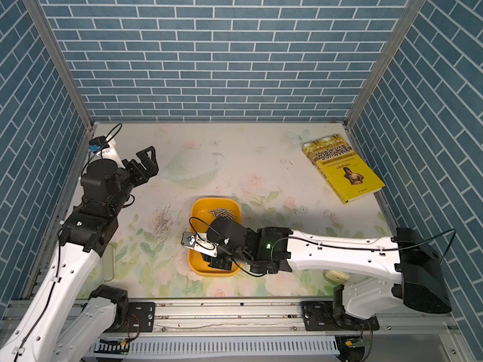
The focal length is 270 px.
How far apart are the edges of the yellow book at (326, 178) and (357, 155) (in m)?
0.179
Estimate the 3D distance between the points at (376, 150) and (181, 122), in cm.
82.9
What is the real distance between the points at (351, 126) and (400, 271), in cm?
96.7
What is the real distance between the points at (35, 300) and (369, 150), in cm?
119.7
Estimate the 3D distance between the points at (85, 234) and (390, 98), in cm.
107.3
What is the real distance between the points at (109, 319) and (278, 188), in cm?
67.1
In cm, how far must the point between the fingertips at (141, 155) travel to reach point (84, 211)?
22.5
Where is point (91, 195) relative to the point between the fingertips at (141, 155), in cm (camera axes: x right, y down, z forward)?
-4.0, 6.7, -21.6
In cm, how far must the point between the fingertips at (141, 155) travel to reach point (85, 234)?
27.8
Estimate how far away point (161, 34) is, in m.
0.953
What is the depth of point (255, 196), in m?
1.000
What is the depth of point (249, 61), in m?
1.035
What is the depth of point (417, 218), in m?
0.878
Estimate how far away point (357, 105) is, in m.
1.181
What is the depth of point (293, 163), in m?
1.098
